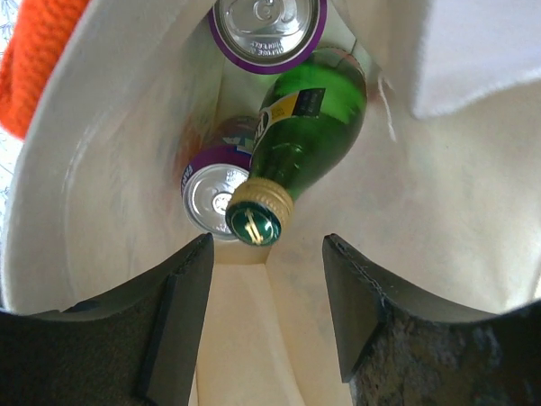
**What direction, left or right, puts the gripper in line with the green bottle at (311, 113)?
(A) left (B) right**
(B) right

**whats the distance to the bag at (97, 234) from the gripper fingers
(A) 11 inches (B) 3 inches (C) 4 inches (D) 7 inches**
(B) 3 inches

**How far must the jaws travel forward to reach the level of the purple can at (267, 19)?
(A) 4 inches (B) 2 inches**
(A) 4 inches

